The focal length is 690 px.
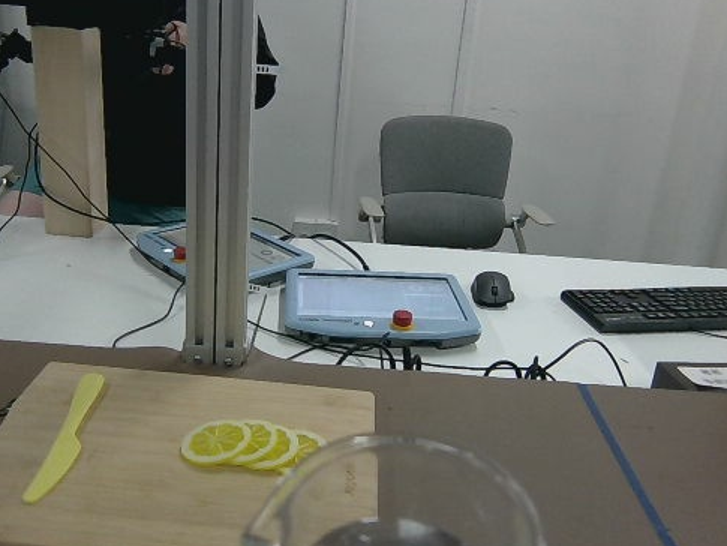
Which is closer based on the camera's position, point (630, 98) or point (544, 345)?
point (544, 345)

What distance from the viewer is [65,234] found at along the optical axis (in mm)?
1343

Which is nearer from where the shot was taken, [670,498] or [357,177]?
[670,498]

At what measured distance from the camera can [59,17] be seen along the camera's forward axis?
1.189 metres

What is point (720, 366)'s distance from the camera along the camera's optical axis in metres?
0.931

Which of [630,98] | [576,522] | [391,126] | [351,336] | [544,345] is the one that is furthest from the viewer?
[630,98]

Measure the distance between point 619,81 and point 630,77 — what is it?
0.040 m

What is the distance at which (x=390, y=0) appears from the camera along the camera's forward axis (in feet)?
7.918

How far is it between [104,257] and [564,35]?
1.905 metres

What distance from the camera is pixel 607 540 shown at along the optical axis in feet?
1.856

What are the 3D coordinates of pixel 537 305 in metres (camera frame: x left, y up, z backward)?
(-0.303, -0.056, -1.229)

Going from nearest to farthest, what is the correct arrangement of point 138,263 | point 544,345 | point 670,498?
1. point 670,498
2. point 544,345
3. point 138,263

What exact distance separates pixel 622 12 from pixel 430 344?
1.946 meters

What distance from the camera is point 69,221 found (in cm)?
133.4

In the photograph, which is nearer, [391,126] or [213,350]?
[213,350]

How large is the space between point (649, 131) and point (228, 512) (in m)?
2.519

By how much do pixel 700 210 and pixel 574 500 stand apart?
7.057 feet

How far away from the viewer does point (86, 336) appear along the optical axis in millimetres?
992

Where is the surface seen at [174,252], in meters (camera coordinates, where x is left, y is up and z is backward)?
(0.332, 0.035, -1.204)

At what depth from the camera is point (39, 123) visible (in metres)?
1.266

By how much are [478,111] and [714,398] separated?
76.61 inches

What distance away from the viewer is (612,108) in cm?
260.0

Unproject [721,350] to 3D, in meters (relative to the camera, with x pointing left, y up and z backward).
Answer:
(-0.568, -0.122, -1.131)
